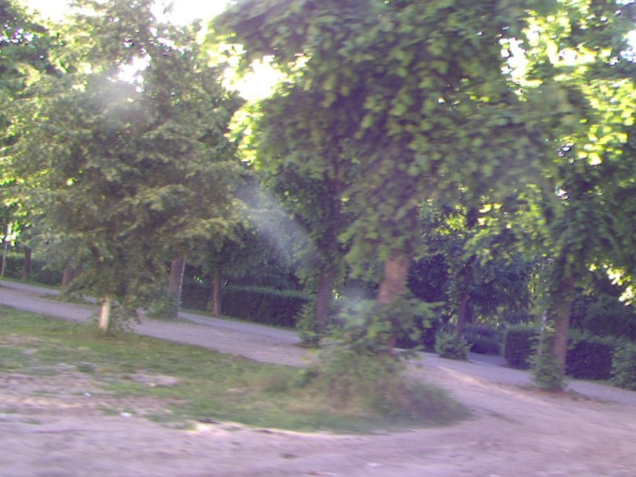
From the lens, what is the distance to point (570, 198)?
15.2 m

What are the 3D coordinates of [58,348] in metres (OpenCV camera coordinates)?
(-4.22, 1.78, 13.05)

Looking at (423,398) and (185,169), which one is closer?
(423,398)

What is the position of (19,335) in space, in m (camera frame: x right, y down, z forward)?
(-5.20, 1.70, 14.11)

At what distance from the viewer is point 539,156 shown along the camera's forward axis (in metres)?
9.06

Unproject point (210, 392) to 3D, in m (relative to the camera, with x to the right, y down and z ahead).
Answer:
(-1.36, 1.93, 9.84)

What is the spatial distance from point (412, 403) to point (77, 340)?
747 centimetres

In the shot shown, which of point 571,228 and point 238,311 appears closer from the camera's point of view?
point 571,228

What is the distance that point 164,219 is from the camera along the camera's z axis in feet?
52.8

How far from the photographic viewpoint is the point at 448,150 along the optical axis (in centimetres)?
948

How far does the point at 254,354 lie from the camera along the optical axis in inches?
705

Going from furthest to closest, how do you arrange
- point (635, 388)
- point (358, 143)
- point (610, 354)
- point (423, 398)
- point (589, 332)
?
point (589, 332), point (610, 354), point (635, 388), point (358, 143), point (423, 398)

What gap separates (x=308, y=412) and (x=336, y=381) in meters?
1.19

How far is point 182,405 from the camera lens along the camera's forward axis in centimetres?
876

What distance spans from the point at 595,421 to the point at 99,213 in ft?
32.3

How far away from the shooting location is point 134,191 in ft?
51.6

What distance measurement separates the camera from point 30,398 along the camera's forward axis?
812cm

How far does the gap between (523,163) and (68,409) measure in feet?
18.7

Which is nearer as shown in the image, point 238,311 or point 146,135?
point 146,135

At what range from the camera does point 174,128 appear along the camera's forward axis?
602 inches

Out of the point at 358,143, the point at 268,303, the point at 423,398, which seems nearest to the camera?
the point at 423,398

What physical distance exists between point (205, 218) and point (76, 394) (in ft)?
23.7

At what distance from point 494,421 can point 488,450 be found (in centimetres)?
215
